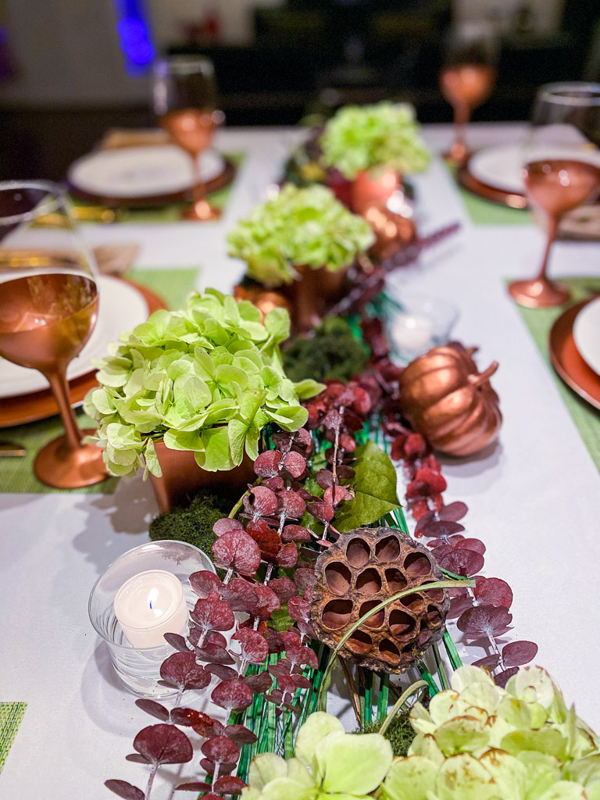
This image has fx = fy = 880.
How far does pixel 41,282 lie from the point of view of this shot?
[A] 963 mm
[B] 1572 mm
[A]
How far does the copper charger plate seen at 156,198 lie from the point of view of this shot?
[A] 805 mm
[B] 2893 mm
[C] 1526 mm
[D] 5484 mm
[C]
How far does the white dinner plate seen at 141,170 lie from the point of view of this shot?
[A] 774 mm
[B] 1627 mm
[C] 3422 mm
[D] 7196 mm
[B]
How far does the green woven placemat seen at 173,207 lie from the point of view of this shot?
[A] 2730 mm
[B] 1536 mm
[B]
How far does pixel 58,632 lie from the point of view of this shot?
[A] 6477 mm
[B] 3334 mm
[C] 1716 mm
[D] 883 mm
[D]
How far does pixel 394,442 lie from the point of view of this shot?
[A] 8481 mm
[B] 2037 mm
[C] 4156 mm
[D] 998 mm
[D]
